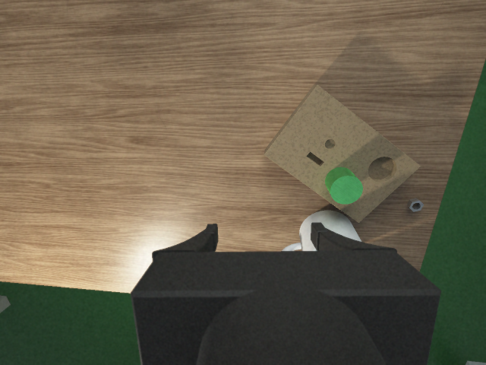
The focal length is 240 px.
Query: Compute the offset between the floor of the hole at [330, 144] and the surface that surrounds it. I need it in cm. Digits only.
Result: 0.4
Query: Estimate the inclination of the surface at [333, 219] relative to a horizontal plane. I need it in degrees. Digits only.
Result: 90
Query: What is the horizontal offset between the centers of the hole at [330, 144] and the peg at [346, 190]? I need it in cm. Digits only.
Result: 5.1
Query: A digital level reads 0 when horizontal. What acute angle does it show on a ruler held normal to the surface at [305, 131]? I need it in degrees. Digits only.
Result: 90
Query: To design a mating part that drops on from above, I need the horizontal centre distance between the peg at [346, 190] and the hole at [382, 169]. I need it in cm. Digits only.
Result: 5.3
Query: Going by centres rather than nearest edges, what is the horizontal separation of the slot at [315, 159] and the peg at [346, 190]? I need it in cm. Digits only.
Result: 4.4
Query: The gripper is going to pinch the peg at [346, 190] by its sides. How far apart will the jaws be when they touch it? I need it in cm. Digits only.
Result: 3.7
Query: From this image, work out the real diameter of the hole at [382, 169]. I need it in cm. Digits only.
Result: 3.4
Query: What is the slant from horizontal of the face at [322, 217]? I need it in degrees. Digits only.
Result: 90
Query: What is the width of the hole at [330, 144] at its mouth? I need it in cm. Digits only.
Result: 1.3
